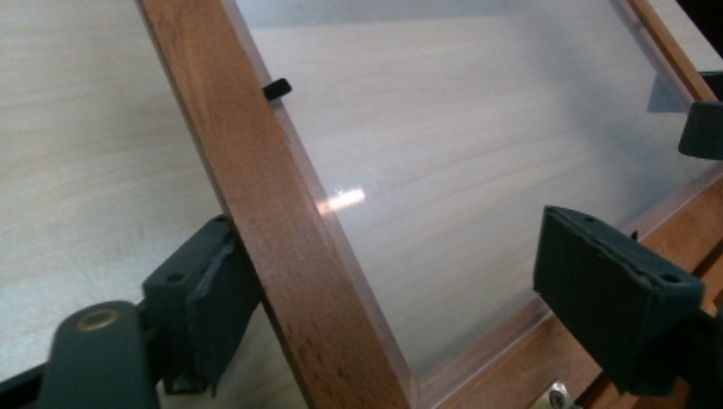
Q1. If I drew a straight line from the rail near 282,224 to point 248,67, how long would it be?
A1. 40 mm

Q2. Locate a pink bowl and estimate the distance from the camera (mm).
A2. I don't see any pink bowl in this image.

